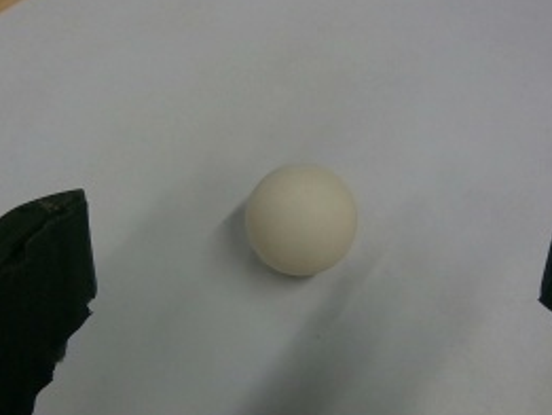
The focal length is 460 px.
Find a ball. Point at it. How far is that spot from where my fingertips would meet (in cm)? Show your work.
Where the fingertips would meet: pixel (314, 223), depth ≈ 11.4 cm
Ball: pixel (301, 221), depth ≈ 15.1 cm
Forward = object depth - fingertip depth = 15.1 - 11.4 = 3.7 cm
Right of the fingertips ≈ -0.1 cm
Down from the fingertips ≈ 0.2 cm
Total distance = sqrt(forward^2 + right^2 + down^2) = sqrt(3.7^2 + (-0.1)^2 + 0.2^2) = 3.7 cm
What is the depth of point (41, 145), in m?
0.209
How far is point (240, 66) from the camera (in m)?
0.232
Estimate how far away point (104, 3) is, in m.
0.257
